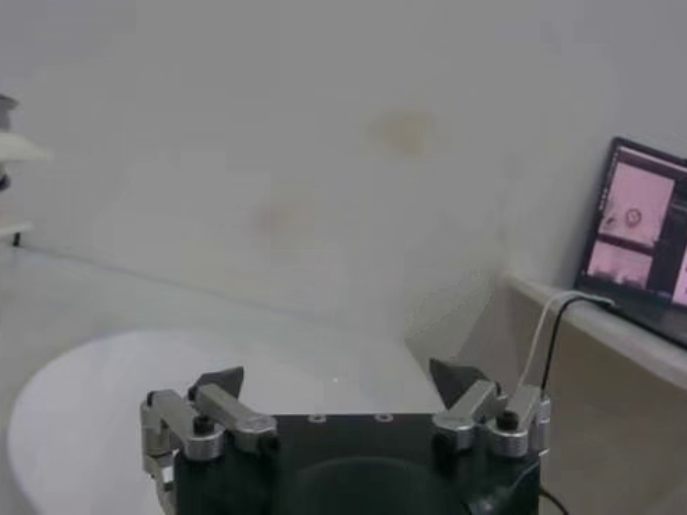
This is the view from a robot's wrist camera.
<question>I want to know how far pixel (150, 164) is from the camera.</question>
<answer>66.2 centimeters</answer>
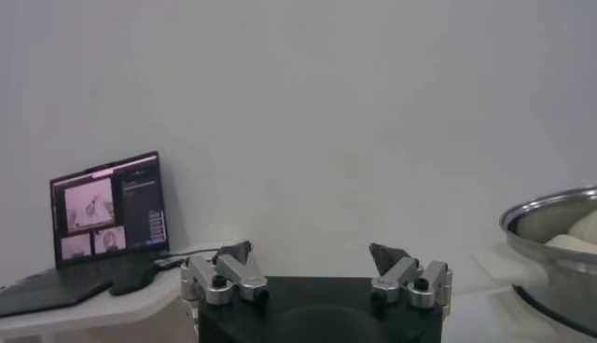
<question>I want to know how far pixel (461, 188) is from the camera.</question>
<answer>64.1 centimeters</answer>
